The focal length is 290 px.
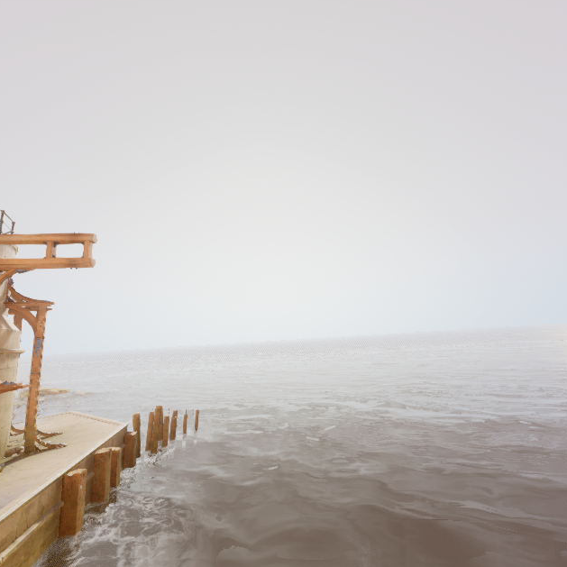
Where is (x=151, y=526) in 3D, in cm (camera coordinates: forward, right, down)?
(916, -418, 778)

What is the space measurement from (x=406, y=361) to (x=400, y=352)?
24.4 metres

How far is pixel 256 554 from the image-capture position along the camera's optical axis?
7.70 m

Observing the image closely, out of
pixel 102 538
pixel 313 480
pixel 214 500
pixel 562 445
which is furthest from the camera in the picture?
pixel 562 445

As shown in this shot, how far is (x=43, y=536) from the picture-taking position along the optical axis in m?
6.91

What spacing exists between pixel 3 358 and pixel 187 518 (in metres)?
7.81

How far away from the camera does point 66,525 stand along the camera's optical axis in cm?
745

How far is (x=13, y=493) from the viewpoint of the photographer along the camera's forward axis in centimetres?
673

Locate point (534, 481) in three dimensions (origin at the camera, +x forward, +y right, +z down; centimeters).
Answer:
(1046, 905, 720)

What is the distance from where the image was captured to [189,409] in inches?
1001

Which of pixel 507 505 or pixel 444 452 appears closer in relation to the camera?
pixel 507 505

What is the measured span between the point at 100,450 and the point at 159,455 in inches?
206

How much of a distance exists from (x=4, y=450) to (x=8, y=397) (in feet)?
5.32

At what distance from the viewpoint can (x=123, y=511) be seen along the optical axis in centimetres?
1011

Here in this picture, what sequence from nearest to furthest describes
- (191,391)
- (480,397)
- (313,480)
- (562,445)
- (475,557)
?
(475,557) → (313,480) → (562,445) → (480,397) → (191,391)

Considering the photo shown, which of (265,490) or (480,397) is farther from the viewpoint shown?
(480,397)

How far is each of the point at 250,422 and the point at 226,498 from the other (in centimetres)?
990

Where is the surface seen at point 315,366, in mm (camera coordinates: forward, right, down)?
(56504, 6202, 16472)

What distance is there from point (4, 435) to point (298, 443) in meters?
12.3

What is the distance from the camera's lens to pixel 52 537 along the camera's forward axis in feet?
23.8

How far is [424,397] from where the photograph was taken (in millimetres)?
24462

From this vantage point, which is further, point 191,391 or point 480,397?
point 191,391

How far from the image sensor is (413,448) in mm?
14070
